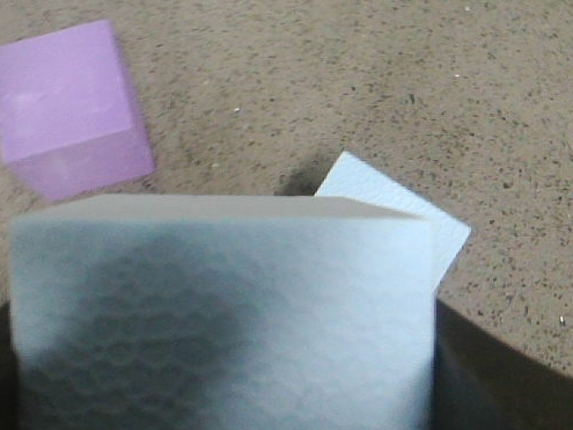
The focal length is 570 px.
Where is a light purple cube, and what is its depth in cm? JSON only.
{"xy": [70, 119], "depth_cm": 25.5}
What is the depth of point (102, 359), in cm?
8.0
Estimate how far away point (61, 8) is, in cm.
34.9
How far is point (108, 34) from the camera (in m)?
0.271
